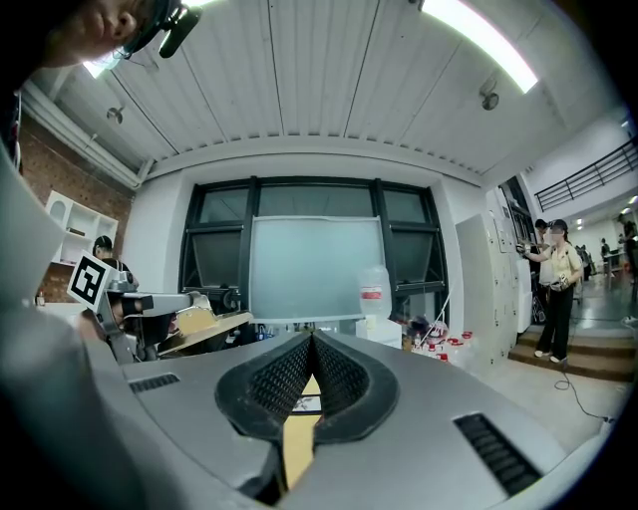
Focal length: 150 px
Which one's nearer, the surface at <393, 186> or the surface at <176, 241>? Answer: The surface at <176, 241>, it seems.
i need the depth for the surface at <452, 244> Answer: The surface at <452, 244> sits about 1.58 m away.
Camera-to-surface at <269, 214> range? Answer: 1.85 m or so.
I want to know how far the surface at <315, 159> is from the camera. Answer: Around 1.55 m.
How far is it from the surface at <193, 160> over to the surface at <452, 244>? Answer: Approximately 3.47 m.
